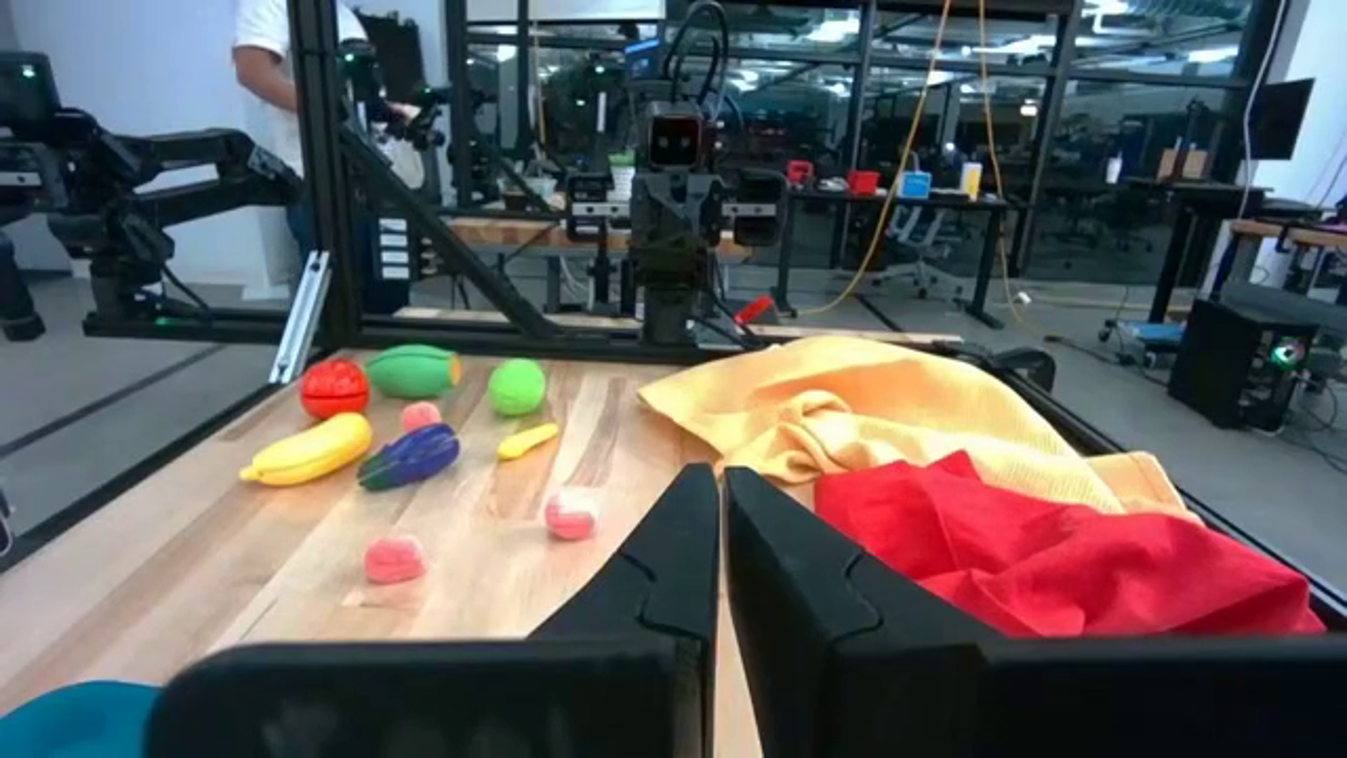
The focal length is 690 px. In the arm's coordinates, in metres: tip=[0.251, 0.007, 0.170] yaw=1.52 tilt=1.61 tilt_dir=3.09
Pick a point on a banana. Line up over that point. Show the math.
Banana: at (310, 453)
Where the gripper would land: below the picture
Error right in the picture ≈ -0.246 m
Error up in the picture ≈ 0.326 m
Picture right, in the arm's axes = (cos(yaw), sin(yaw)) = (cos(1.52), sin(1.52)) = (0.051, 0.999)
Picture up, in the arm's axes = (-sin(yaw), cos(yaw)) = (-0.999, 0.051)
Move = error right · picture right + error up · picture up = -0.246 · (0.051, 0.999) + 0.326 · (-0.999, 0.051) = (-0.338, -0.229) m
Goal = tip + move = (0.251, 0.007) + (-0.338, -0.229) = (-0.087, -0.222) m
Length of the move = √((-0.338)² + (-0.229)²) = 0.408 m
Already lined up (within 0.02 m)? 0.408 ≥ 0.02, so no
